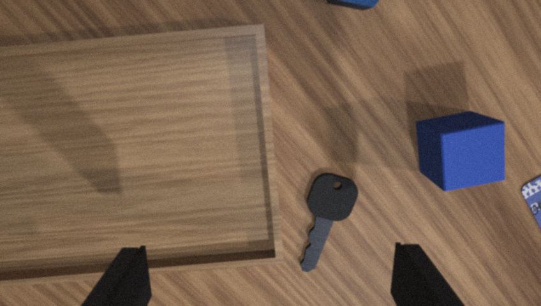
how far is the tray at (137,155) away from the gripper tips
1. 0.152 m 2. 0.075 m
2.
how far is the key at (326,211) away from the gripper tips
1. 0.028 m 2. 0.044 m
2.
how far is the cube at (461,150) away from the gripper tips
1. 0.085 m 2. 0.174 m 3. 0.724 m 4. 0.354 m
1.
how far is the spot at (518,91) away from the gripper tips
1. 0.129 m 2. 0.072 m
1.
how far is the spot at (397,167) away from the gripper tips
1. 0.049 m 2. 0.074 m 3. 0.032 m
2.
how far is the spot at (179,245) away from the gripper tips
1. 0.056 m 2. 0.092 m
1.
